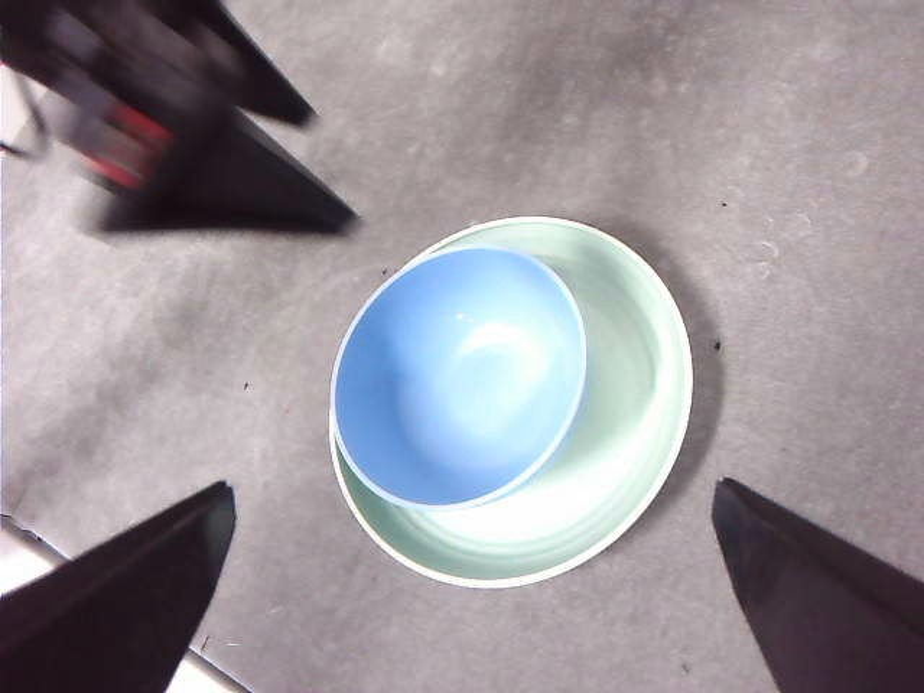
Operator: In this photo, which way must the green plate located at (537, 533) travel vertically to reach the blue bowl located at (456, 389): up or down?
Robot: Up
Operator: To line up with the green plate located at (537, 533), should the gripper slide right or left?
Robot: Right
